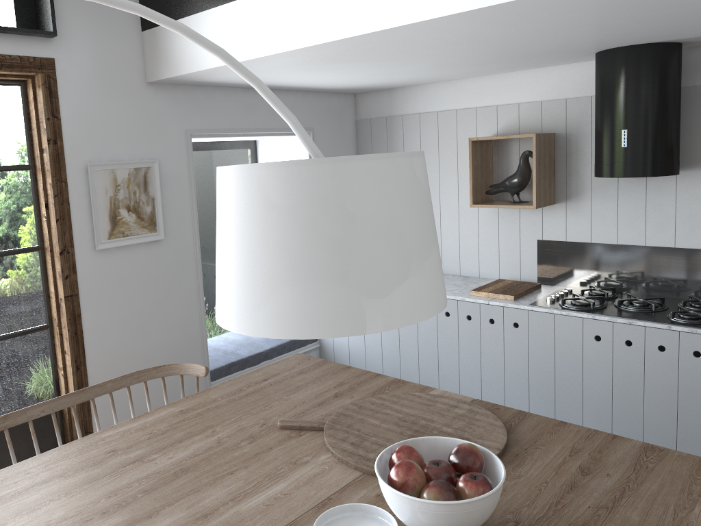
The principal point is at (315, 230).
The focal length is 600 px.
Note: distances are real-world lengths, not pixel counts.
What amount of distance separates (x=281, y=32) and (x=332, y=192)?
76.2 inches

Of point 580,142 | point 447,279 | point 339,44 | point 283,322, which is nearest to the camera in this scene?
point 283,322

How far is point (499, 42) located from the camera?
2794 millimetres

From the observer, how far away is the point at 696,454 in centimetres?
299

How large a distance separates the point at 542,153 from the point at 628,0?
169 cm

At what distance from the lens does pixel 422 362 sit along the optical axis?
405 centimetres

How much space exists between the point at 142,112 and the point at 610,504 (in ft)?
9.71

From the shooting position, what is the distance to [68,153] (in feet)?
10.5

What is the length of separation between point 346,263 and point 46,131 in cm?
262

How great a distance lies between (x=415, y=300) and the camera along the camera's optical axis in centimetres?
102

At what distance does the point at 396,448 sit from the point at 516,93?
302cm

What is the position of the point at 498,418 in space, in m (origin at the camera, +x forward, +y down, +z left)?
(2.05, 0.64, -0.62)

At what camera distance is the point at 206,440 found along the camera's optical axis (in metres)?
2.05

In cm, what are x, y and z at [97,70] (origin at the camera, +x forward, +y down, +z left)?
(328, -87, 119)

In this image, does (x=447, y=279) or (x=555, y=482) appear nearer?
(x=555, y=482)

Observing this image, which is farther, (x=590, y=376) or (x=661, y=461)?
(x=590, y=376)

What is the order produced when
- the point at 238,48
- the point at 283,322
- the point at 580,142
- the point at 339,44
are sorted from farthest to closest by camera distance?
the point at 580,142, the point at 238,48, the point at 339,44, the point at 283,322

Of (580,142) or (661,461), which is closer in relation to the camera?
(661,461)

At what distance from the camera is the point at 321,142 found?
182 inches

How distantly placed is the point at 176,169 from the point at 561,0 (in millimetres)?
2385

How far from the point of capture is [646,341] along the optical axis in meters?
3.08

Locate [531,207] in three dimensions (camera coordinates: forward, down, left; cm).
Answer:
(368, -14, -131)

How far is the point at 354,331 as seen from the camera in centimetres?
97
